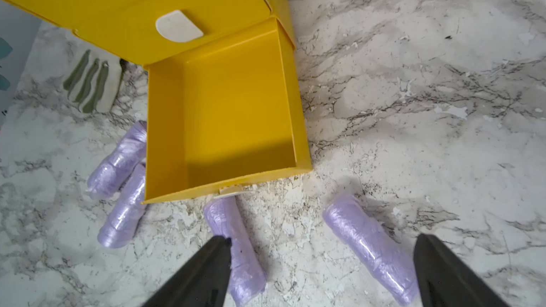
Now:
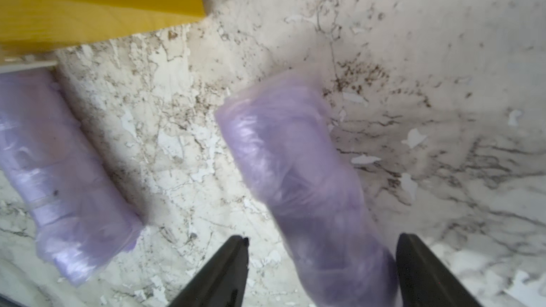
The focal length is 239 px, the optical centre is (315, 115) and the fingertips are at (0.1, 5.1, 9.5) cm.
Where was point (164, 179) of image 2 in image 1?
[282, 248]
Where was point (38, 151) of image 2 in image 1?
[236, 231]
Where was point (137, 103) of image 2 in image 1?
[274, 208]
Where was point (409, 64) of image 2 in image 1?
[387, 182]
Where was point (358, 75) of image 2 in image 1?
[370, 188]
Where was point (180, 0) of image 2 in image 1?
[308, 166]
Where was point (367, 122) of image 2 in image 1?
[376, 206]
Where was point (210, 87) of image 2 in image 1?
[310, 198]
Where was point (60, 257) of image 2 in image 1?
[238, 286]
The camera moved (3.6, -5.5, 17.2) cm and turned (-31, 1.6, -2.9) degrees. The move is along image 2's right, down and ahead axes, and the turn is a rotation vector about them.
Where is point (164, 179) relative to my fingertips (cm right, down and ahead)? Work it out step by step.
Same point in image 1: (282, 248)
Lens distortion: small
Corrected for the turn = (282, 248) rotated by (31, -1.6, 2.9) degrees = (277, 106)
Parallax in x = 277 − 164 = 113 px
Pixels from centre = 277 − 315 = -38 px
Depth = (focal length × move right − pixels from centre × move ahead) / parallax = (239 × 3.6 − (-38) × 17.2) / 113 = (860.4 − (-653.6)) / 113 = 1514 / 113 = 13.4 cm
Right of the camera ≈ -8.5 cm
Down from the camera ≈ 3.3 cm
From the fingertips = (right, down, depth) − fingertips = (-8.5, 3.3, 13.4) − (0.1, 5.1, 9.5) = (-8.6, -1.8, 3.9) cm
Between the fingers? no
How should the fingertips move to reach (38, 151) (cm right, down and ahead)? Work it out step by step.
Same point in image 1: (236, 231)
Lens distortion: small
Corrected for the turn = (236, 231) rotated by (31, -1.6, 2.9) degrees = (234, 90)
Parallax in x = 234 − 38 = 196 px
Pixels from centre = 234 − 315 = -81 px
Depth = (focal length × move right − pixels from centre × move ahead) / parallax = (239 × 3.6 − (-81) × 17.2) / 196 = (860.4 − (-1393.2)) / 196 = 2253.6 / 196 = 11.5 cm
Right of the camera ≈ -13.4 cm
Down from the camera ≈ 1.6 cm
From the fingertips = (right, down, depth) − fingertips = (-13.4, 1.6, 11.5) − (0.1, 5.1, 9.5) = (-13.5, -3.5, 2.0) cm
Between the fingers? no
